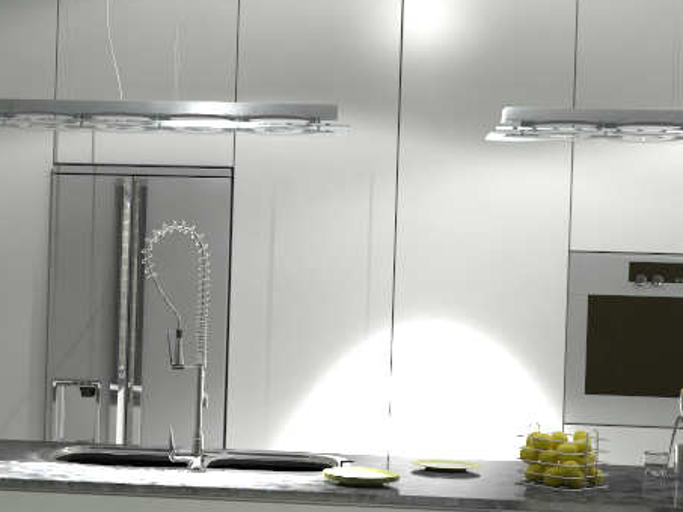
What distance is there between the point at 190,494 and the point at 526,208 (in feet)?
7.87

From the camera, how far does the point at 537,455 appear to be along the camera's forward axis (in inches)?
155

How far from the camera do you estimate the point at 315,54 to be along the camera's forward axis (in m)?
5.55

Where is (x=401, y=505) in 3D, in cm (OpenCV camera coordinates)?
(16, 67, 361)

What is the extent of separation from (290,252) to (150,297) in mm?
609

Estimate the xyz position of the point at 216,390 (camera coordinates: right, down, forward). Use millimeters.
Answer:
(-515, 556, 5471)

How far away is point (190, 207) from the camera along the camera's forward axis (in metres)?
5.49

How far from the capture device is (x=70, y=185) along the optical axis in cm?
549

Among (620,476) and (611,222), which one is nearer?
(620,476)

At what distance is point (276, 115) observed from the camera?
166 inches

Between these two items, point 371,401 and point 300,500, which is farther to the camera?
point 371,401

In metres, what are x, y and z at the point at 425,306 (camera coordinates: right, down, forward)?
(0.34, 0.21, 5.52)

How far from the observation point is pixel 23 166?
18.2ft

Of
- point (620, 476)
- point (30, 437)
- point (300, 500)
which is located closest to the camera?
point (300, 500)

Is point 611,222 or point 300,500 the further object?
point 611,222

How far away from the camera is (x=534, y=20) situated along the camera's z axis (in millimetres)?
5557

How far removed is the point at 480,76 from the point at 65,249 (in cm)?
184

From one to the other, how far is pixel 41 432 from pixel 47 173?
1090 mm

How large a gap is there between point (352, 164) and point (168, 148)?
77cm

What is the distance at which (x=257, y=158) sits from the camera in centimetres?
554

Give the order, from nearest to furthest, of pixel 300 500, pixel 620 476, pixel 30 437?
pixel 300 500 < pixel 620 476 < pixel 30 437

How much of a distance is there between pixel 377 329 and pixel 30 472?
2.08 metres

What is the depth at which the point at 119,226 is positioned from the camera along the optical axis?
17.9 ft
